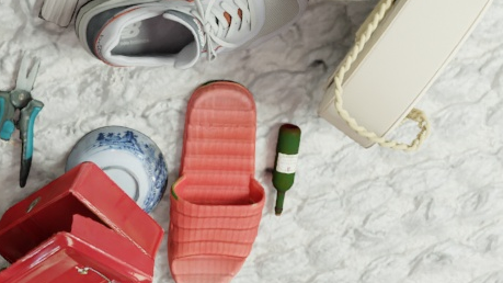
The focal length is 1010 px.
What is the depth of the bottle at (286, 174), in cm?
110.0
